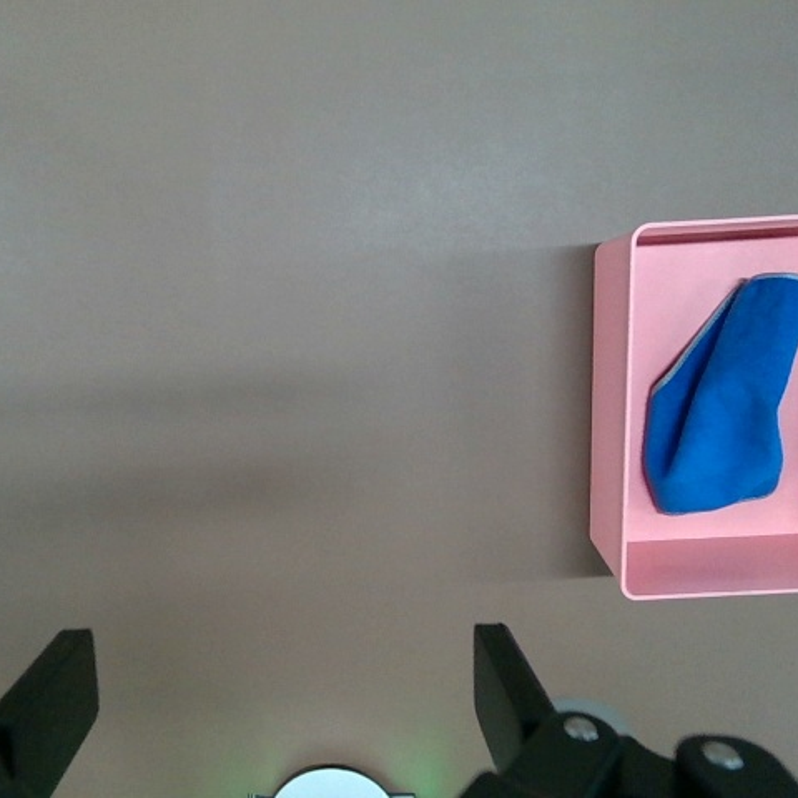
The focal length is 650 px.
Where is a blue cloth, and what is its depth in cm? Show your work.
Position in the image: (712, 439)
Edges: (701, 511), (743, 283)
Size in the image = sqrt((743 - 701)**2 + (511 - 283)**2) = 232 px
Real size ~ 21.9 cm
Distance = focal length * real size / size in the image = 650 * 21.9 / 232 = 61.4 cm
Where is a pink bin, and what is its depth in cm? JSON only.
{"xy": [664, 275], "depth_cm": 60.5}
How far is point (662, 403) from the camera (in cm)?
61.5
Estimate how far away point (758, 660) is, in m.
0.678
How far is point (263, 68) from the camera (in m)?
0.581
